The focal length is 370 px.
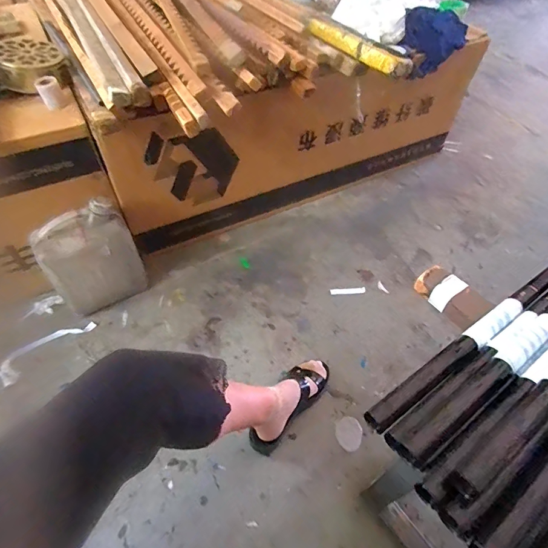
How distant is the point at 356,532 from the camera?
0.69 m

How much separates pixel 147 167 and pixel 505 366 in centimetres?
82.7

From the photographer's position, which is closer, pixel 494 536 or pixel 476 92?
pixel 494 536

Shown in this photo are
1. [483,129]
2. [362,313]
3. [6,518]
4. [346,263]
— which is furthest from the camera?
[483,129]

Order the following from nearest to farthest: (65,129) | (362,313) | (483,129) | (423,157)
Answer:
(65,129) < (362,313) < (423,157) < (483,129)

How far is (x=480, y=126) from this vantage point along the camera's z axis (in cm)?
153.4

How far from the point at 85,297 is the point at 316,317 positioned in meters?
0.58

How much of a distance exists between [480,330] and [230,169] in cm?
79.9

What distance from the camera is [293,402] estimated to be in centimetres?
74.6

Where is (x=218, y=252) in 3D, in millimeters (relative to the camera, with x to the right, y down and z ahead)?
(-169, -66, 1137)

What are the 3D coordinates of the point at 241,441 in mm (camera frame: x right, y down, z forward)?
(-67, 348, 769)

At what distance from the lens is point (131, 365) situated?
1.485 ft

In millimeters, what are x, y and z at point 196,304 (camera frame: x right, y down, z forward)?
(-209, 83, 1007)

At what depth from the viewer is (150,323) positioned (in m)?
0.96

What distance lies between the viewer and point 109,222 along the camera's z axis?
2.788ft

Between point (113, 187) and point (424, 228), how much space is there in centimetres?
93.4

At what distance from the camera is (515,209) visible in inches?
49.36

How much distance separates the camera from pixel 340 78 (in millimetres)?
935

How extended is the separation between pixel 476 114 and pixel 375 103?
78.2 centimetres

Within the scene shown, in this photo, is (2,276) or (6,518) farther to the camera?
(2,276)

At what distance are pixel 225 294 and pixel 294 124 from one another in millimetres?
494

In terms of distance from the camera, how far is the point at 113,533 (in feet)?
2.23

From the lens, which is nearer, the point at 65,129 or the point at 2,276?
the point at 65,129
